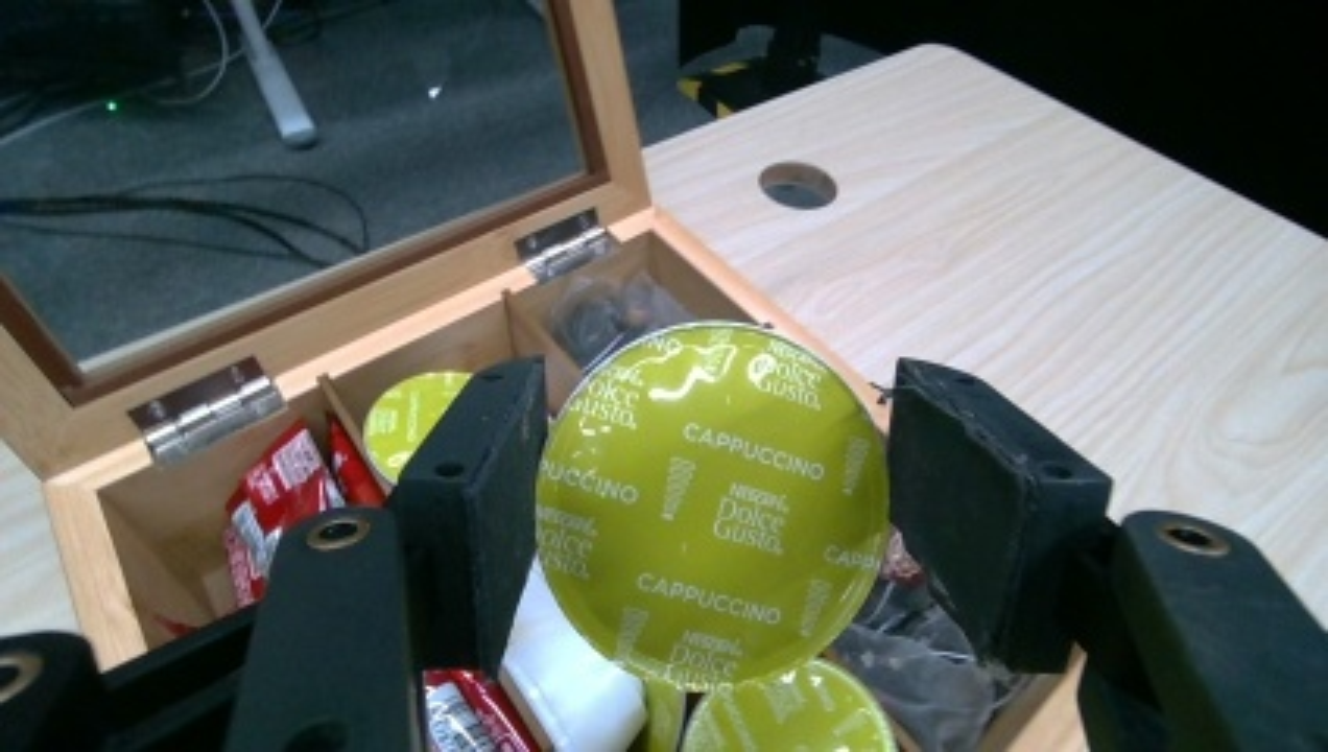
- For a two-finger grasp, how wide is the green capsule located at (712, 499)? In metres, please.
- 0.046 metres
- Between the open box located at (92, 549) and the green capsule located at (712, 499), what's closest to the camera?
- The green capsule
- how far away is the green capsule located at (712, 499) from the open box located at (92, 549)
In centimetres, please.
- 19.6 centimetres
